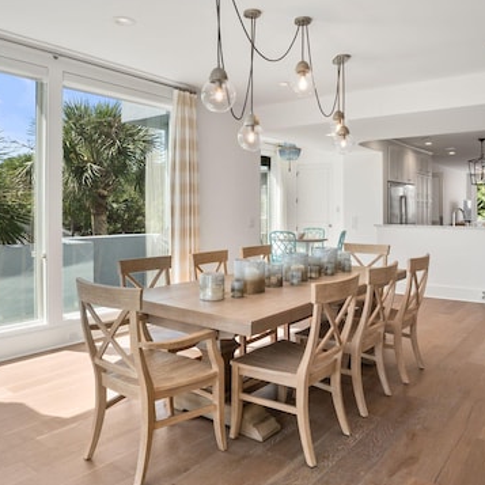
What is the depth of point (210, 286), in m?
2.529
